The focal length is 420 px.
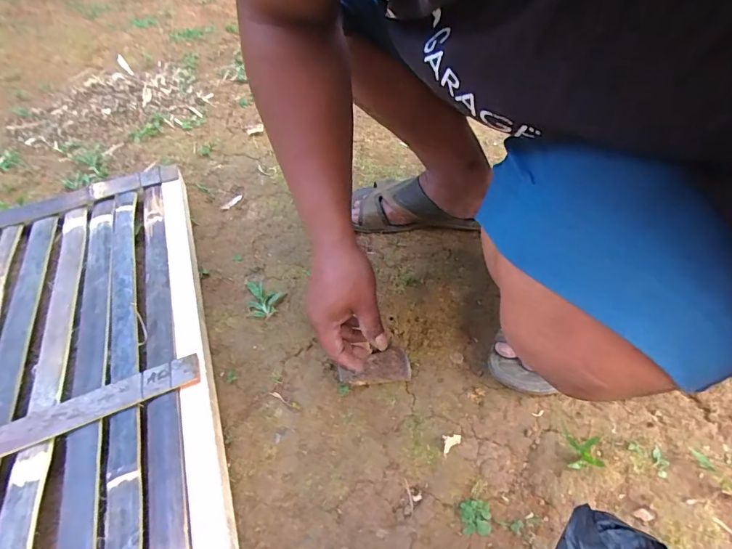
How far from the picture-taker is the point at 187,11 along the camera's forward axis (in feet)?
4.62

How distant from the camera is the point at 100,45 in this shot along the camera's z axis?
3.964 ft

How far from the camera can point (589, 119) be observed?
186 millimetres

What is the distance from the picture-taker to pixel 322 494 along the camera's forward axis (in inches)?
17.50

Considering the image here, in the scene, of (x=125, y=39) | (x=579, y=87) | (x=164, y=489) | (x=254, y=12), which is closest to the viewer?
(x=579, y=87)

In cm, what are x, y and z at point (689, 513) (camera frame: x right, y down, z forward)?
(32.2, 23.8, 41.9)

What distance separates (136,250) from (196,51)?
0.82 metres

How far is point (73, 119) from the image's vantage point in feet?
3.12

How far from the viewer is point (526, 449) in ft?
1.53

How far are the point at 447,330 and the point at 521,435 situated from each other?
0.513 ft

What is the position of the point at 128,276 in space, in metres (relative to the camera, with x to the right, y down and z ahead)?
(-0.331, 0.003, 0.588)

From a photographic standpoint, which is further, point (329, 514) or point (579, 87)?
point (329, 514)

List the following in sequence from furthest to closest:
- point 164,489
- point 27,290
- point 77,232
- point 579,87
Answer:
1. point 77,232
2. point 27,290
3. point 164,489
4. point 579,87

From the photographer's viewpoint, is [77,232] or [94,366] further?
[77,232]

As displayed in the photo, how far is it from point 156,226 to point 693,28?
2.246 ft

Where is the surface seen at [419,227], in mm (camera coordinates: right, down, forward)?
(88, -77, 693)

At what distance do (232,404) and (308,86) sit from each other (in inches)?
14.65

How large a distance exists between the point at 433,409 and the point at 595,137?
0.38 m

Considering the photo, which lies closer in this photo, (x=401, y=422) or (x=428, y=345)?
(x=401, y=422)

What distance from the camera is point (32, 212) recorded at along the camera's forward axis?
720 mm

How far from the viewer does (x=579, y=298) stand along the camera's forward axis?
0.19m

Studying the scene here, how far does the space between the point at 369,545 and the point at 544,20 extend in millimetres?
448

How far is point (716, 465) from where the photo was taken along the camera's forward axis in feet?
1.46
